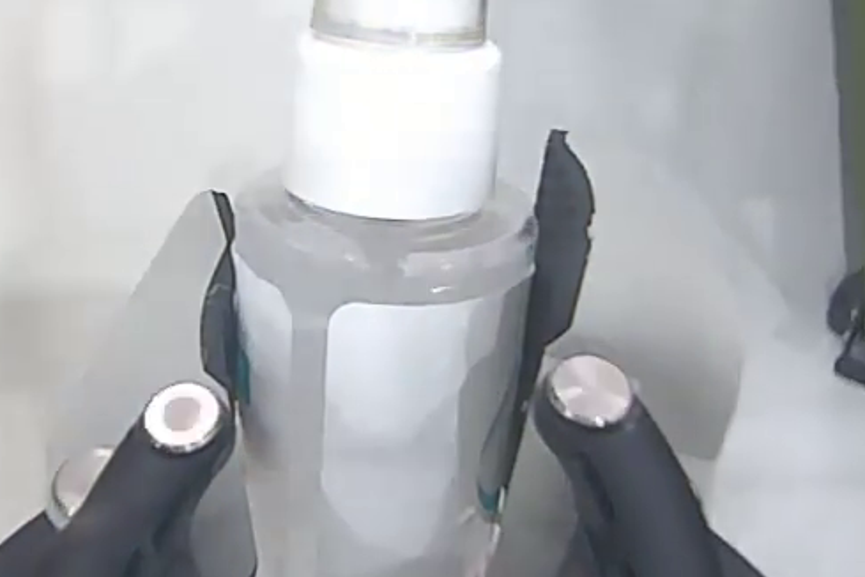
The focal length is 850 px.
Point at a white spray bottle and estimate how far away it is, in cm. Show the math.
Location: (382, 261)
Endpoints: (237, 272), (529, 272)
Apparent size = 529 − 237 = 292 px
Real size ≈ 3.6 cm
Depth = focal length × real size ÷ apparent size = 850 × 3.6 ÷ 292 = 10.5 cm
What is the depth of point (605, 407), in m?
0.09
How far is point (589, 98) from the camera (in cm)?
89.2
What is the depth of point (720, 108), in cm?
88.8
